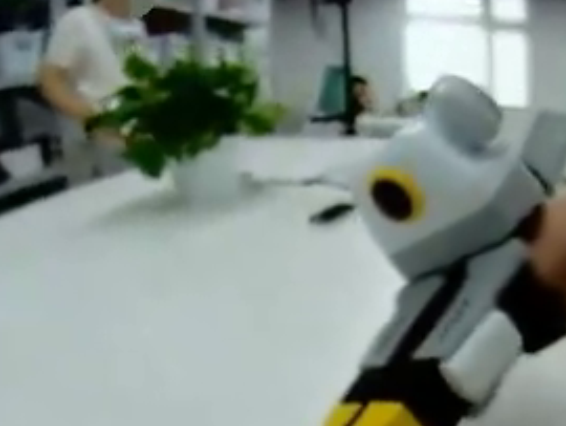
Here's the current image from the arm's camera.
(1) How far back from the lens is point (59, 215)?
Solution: 36.0 inches.
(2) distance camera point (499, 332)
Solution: It's 5.6 inches away.
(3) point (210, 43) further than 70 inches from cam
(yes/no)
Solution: Yes.
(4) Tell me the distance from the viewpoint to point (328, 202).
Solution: Roughly 32.1 inches.
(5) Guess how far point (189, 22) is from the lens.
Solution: Maybe 133.1 inches.
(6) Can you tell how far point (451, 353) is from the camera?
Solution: Approximately 5.6 inches.
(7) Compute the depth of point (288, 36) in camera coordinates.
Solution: 188.0 inches from the camera.
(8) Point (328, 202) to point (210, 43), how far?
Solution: Somewhere around 134.0 inches.
